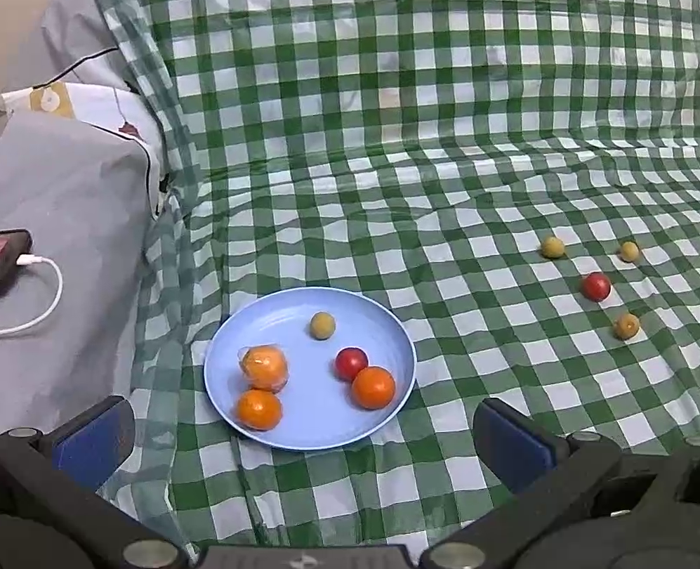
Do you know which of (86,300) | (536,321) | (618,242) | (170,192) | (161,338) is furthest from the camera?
(170,192)

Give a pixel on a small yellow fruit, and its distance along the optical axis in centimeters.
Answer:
(323,324), 51.2 centimeters

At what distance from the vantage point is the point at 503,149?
0.78m

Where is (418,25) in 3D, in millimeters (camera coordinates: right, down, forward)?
(106, -380, 702)

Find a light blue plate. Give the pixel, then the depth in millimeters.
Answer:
(292, 431), 433 millimeters

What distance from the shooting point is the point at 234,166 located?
75.6 centimetres

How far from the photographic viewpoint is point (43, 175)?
1.541ft

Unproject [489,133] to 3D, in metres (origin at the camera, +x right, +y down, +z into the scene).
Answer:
(0.229, -0.242, 0.805)

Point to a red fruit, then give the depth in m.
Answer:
(350,364), 0.468 m

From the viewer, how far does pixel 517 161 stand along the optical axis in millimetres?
750

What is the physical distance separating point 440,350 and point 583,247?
264mm

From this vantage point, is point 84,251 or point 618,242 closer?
point 84,251

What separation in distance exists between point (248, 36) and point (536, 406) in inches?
23.56

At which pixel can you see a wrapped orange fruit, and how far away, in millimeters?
(265, 367), 423 millimeters

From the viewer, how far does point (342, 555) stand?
0.06 meters

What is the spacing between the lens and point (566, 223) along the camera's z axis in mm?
652

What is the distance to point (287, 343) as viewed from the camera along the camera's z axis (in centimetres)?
51.1

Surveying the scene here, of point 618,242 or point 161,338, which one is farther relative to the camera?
point 618,242

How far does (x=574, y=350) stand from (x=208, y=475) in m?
0.37

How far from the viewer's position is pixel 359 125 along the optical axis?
772 millimetres

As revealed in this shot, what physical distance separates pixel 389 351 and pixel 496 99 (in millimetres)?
494
